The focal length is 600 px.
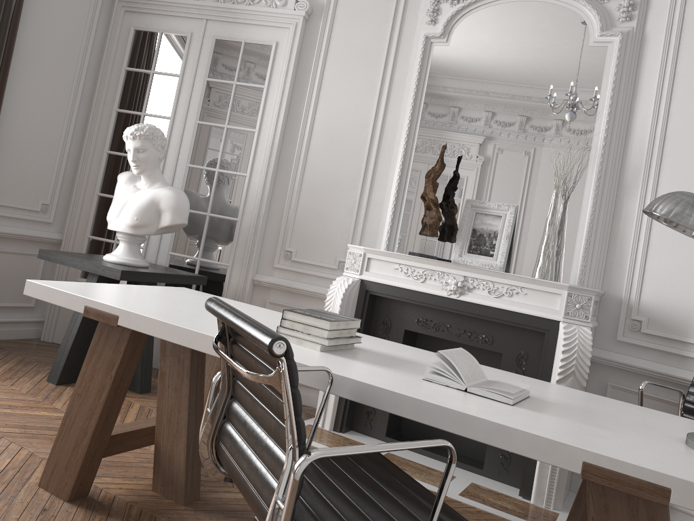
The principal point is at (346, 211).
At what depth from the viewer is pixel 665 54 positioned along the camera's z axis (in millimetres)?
3475

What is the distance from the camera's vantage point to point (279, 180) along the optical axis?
4.38 m

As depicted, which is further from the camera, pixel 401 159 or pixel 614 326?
pixel 401 159

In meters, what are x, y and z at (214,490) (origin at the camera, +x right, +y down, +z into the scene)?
(-0.56, 1.18, 2.53)

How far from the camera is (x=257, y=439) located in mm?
1260

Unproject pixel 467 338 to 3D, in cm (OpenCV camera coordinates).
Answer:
(70, 74, 350)

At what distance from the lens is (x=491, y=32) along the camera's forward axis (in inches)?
157

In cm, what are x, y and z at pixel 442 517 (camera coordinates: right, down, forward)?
(21, 67, 132)

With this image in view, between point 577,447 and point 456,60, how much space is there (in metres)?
3.12

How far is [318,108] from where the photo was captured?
438 centimetres

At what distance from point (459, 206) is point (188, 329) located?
7.74 feet

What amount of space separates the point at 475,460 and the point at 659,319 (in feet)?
4.42

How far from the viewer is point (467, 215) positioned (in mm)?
3836

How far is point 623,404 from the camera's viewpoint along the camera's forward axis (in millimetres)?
2083

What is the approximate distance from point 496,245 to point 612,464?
2.41 meters

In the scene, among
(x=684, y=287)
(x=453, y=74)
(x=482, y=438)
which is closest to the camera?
(x=482, y=438)

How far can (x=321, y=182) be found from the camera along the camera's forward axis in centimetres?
431

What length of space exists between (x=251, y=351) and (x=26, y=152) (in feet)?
12.4

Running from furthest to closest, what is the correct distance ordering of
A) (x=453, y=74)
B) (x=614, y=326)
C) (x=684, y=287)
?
(x=453, y=74)
(x=614, y=326)
(x=684, y=287)

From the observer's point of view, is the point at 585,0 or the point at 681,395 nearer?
the point at 681,395

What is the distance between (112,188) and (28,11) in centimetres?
137

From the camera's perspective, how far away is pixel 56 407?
3169mm
